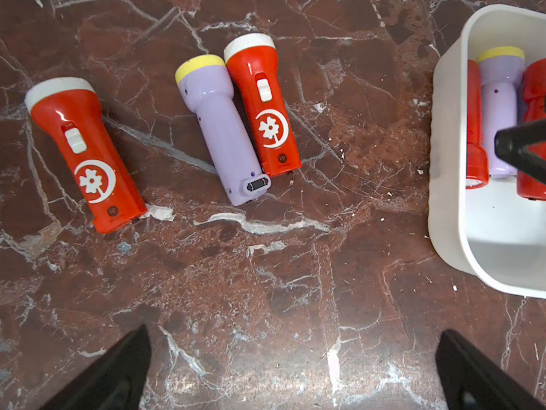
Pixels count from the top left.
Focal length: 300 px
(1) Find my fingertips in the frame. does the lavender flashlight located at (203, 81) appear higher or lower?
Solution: Higher
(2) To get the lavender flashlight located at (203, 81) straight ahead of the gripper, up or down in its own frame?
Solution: Up
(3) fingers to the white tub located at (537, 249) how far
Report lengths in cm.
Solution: Approx. 34.3 cm
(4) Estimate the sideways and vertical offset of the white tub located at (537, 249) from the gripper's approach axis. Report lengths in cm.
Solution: 26.1 cm to the right; 11.9 cm down
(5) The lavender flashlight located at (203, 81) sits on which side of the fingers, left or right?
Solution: Left
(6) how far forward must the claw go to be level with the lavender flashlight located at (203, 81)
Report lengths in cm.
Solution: Approx. 19.3 cm
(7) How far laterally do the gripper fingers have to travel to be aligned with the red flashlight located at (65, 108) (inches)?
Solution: 6.9 in to the left
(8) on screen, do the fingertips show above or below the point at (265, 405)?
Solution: Above
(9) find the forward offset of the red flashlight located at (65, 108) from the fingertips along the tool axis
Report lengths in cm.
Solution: Approx. 16.4 cm
